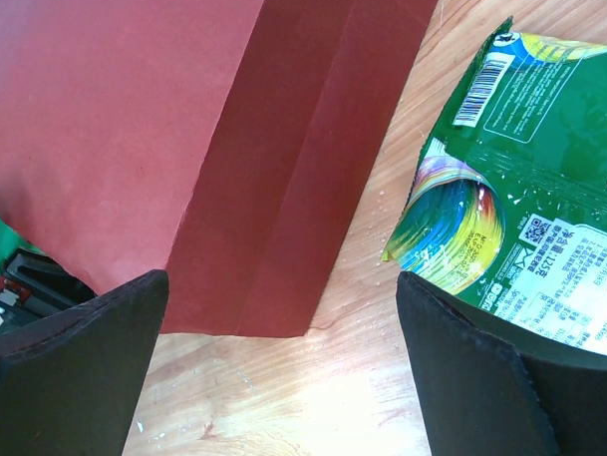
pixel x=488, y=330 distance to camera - 8.7 cm
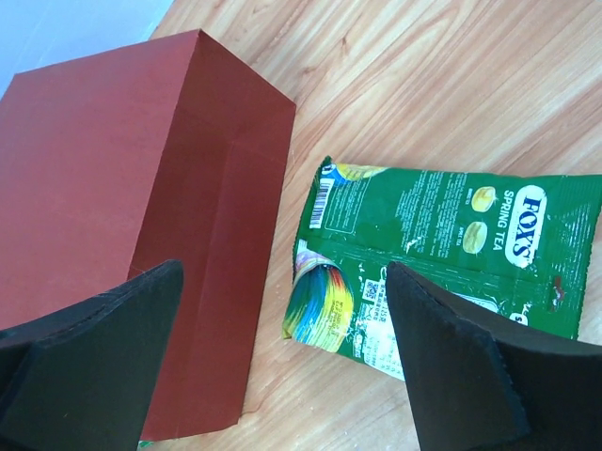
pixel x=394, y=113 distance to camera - 26.7 cm
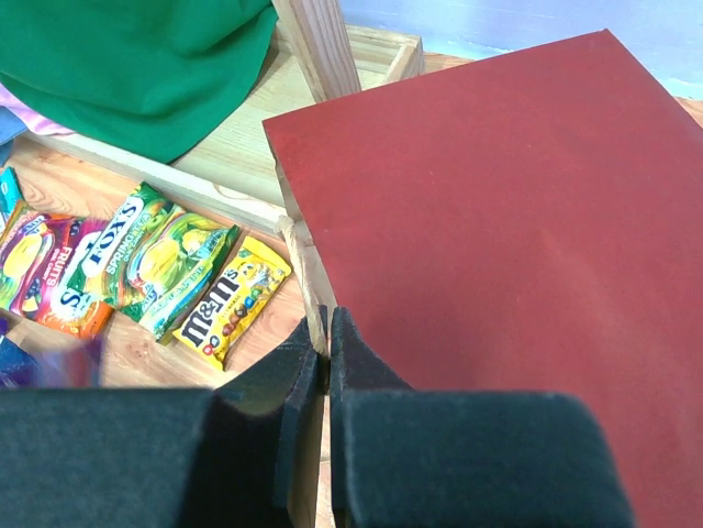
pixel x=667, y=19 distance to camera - 35.4 cm
